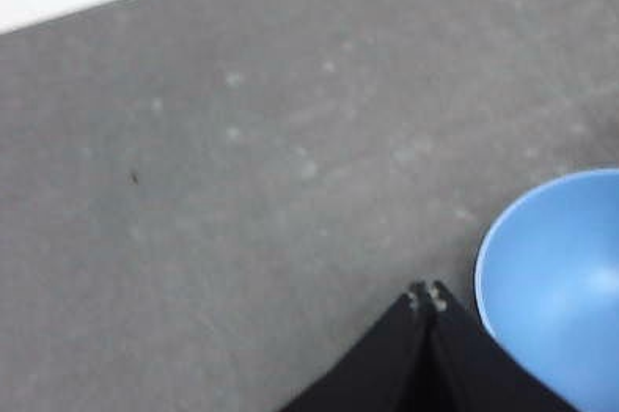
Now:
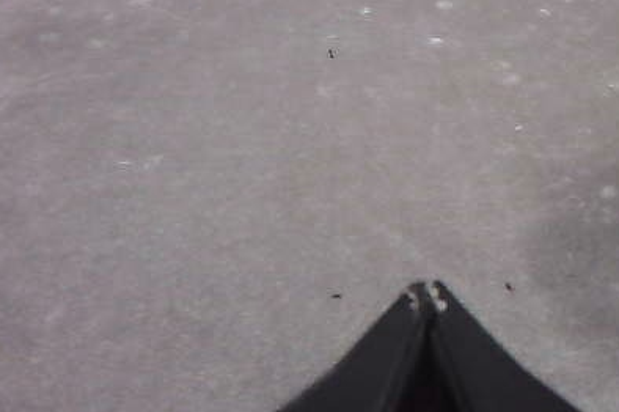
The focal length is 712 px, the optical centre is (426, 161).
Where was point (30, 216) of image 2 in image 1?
out of view
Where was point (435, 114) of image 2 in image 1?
[248, 235]
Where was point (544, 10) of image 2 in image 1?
[329, 65]
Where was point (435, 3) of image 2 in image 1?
[225, 79]
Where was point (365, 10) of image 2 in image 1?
[157, 104]
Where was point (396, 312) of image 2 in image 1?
on the gripper
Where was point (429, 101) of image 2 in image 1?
[239, 219]
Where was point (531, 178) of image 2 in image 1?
[341, 294]
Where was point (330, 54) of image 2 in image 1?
[133, 177]
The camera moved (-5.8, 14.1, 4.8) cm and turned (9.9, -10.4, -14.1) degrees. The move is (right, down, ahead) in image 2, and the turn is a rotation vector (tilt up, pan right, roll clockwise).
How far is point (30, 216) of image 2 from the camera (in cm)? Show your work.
Match in image 1: out of view, so can't triangulate
Depth ~ 35.4 cm
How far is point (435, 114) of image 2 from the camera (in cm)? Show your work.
Match in image 1: (248, 235)
Lens distortion: small
Corrected for the turn = (248, 235) rotated by (-9.9, 10.4, 14.1) degrees = (349, 327)
Shift in y = 327 - 114 = 213 px
Pixels from centre = 327 - 161 = 166 px
Depth = (focal length * move down - pixels from centre * move ahead) / shift = (712 * 14.1 - 166 * 4.8) / 213 = (10039.2 - 796.8) / 213 = 9242.4 / 213 = 43.4 cm
